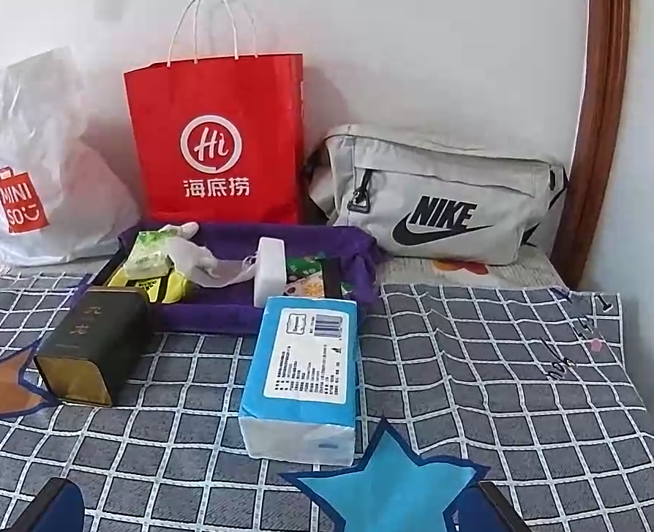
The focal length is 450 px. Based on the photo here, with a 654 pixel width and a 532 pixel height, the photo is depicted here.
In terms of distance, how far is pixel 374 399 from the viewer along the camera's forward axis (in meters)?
0.407

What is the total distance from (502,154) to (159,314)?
19.74 inches

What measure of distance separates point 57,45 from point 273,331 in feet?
2.062

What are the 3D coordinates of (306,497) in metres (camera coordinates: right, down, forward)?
(-0.013, 0.173, 0.308)

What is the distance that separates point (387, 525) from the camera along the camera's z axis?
0.947ft

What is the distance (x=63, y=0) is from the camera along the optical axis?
56.1 centimetres

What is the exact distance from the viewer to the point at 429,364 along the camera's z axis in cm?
44.6

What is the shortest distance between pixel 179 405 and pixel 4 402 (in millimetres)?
202

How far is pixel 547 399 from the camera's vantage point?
40.7cm

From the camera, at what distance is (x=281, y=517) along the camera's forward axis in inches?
11.47

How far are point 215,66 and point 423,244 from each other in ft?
1.215

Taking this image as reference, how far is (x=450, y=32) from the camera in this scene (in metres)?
0.629

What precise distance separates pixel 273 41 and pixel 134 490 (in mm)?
628

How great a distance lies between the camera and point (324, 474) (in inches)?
12.97

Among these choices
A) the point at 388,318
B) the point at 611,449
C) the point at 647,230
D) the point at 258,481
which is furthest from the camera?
the point at 647,230

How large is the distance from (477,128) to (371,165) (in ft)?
0.767

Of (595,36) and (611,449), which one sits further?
(595,36)

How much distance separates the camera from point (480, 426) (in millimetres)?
372

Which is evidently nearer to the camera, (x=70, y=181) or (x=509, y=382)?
(x=509, y=382)

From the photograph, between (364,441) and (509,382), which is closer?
(364,441)

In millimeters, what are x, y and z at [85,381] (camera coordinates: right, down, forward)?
(-223, 101, 365)

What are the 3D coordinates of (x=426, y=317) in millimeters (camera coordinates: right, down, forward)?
(117, 57, 519)

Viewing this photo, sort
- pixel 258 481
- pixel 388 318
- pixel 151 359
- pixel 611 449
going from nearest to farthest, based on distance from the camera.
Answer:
pixel 258 481 → pixel 611 449 → pixel 151 359 → pixel 388 318
